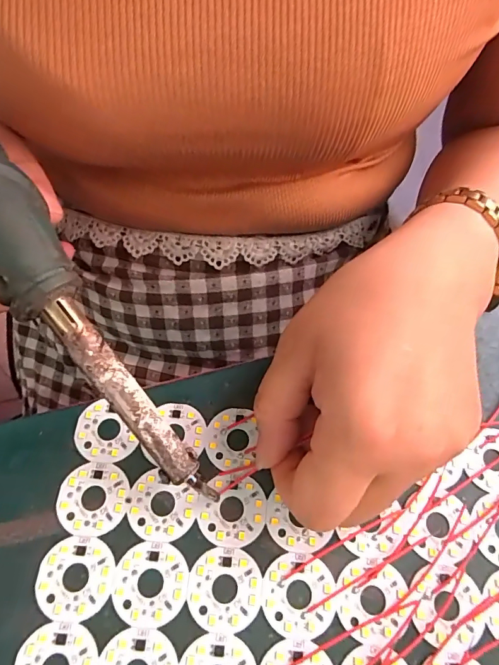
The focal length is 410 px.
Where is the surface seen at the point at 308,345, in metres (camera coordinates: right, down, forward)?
(0.022, 0.005, 0.156)

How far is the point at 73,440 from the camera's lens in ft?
0.64

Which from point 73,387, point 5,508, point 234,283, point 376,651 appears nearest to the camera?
point 376,651

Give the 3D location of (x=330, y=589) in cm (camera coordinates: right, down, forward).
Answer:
(3.4, 10.7, 16.9)

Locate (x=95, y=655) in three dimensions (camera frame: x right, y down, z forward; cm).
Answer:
(-6.0, 12.5, 15.7)

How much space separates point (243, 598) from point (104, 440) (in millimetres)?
92

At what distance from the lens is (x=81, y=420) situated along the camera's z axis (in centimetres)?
19.8

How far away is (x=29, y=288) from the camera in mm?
145

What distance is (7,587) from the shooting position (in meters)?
0.17

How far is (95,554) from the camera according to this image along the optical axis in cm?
17.2

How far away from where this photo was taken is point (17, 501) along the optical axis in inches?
7.19

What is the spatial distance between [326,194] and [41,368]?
0.28m

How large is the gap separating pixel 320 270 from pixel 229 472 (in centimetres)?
15.9

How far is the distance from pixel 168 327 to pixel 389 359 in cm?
17.5

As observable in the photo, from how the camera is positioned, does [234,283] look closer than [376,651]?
No

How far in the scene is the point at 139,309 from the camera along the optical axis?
10.91 inches

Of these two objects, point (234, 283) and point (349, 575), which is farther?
point (234, 283)

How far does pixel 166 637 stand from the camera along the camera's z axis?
160 millimetres

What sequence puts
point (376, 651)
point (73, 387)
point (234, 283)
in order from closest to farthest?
point (376, 651)
point (234, 283)
point (73, 387)

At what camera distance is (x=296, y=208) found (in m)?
0.26

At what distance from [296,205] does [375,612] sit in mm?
219

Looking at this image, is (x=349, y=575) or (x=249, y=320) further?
(x=249, y=320)

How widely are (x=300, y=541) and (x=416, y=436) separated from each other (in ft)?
0.25
